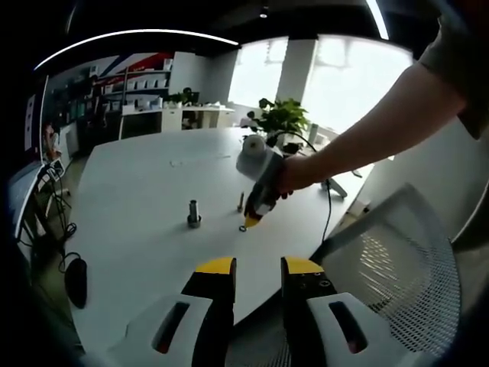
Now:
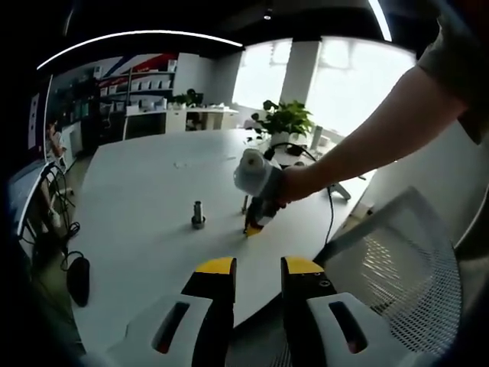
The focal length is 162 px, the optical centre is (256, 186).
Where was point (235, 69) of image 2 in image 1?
[231, 68]
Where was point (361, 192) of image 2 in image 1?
[357, 189]
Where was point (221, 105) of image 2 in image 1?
[217, 104]
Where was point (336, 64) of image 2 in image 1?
[332, 62]
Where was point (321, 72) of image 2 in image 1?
[317, 70]
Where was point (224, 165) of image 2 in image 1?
[220, 163]
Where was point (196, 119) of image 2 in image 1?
[192, 118]
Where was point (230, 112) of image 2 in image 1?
[226, 111]
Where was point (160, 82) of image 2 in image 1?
[155, 82]
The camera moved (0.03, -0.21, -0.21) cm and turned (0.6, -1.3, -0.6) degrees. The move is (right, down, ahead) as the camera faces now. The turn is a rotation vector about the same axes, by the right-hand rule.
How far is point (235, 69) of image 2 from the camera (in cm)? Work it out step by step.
In image 1: (231, 68)
Lens distortion: too large to triangulate
Depth ≈ 393.8 cm
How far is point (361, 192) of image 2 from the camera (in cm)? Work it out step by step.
In image 1: (357, 189)
Lens distortion: too large to triangulate
Depth ≈ 74.0 cm
